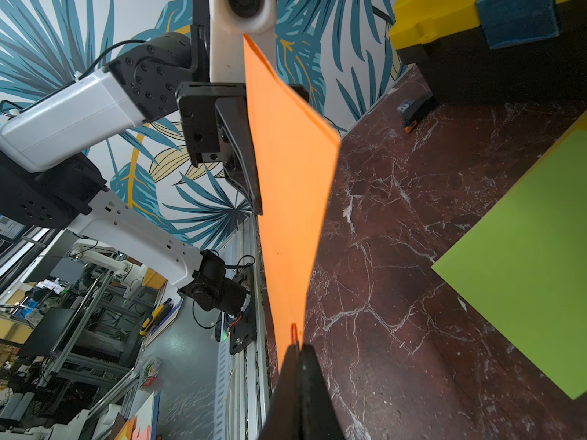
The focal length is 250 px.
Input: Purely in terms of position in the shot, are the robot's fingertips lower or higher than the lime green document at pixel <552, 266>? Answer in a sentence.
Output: The robot's fingertips are lower in the shot.
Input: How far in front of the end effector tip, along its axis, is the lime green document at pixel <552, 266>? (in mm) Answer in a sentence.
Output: In the gripper's forward direction, the gap from the tips to the lime green document at pixel <552, 266> measures 128 mm.
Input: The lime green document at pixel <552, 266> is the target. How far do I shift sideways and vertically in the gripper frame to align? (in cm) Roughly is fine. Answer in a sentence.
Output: The sideways and vertical offset from the gripper's axis to the lime green document at pixel <552, 266> is 24 cm right and 6 cm down.
